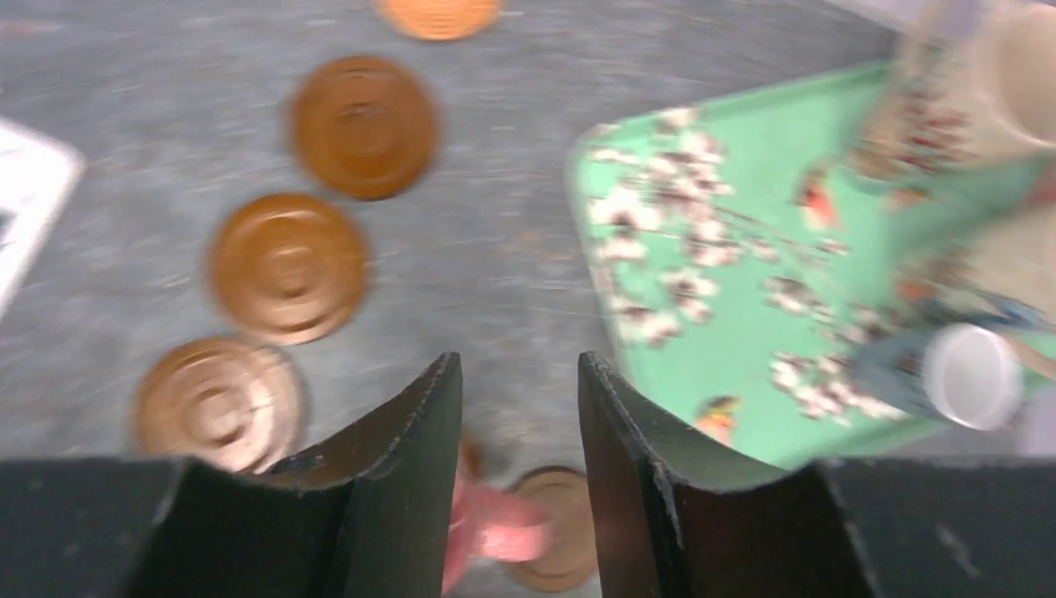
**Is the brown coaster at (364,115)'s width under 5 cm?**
no

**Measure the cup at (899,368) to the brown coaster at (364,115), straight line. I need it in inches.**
17.2 in

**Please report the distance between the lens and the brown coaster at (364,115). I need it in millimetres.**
404 mm

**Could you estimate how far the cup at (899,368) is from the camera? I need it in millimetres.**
387 mm

